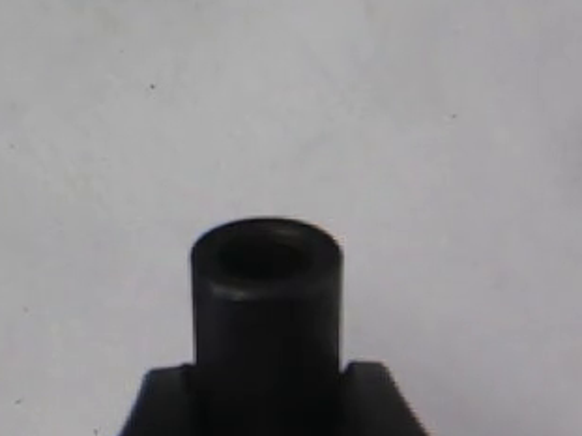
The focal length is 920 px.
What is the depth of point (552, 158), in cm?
27.6
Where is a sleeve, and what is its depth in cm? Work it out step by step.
Position in the image: (266, 302)
Endpoints: (197, 373), (337, 373)
Span in pixels = 337 − 197 = 140 px
Real span ≈ 1.6 cm
Distance from the camera = focal length × real span ÷ span in pixels = 920 × 1.6 ÷ 140 = 10.5 cm
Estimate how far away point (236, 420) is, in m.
0.105
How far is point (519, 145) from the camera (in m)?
0.279
